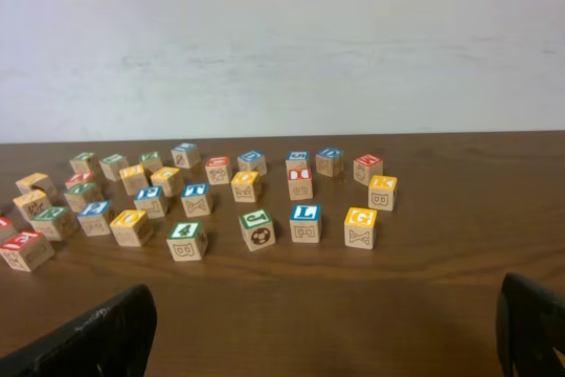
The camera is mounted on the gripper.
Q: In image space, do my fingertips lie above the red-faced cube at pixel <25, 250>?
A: No.
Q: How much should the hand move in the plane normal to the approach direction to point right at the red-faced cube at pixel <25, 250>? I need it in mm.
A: The gripper should go 308 mm to the left and 136 mm down.
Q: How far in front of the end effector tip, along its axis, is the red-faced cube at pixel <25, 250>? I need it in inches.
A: 8.6 in along the approach axis.
